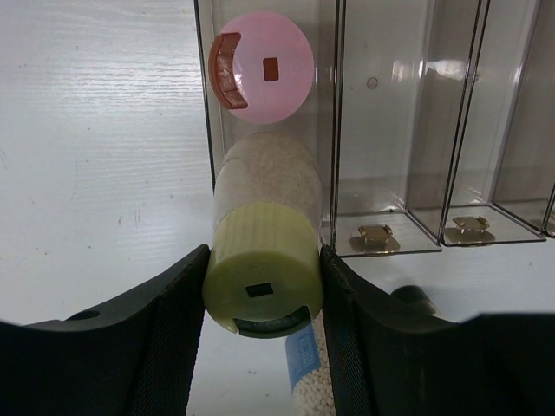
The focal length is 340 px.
Question: Depth estimate for the surface at (x=230, y=48), please.
(A) 3.7 inches
(B) 5.6 inches
(C) 2.5 inches
Answer: B

Question: depth of the surface at (x=239, y=293)
(A) 2.4 inches
(B) 18.6 inches
(C) 4.7 inches
(D) 9.4 inches
Answer: C

Question: How much larger is the depth of the surface at (x=34, y=179) than that of the surface at (x=302, y=242)?
(A) 5.5 inches
(B) 11.6 inches
(C) 24.7 inches
Answer: A

Question: Please report the distance between the lens and the surface at (x=416, y=168).
(A) 5.5 inches
(B) 11.3 inches
Answer: B

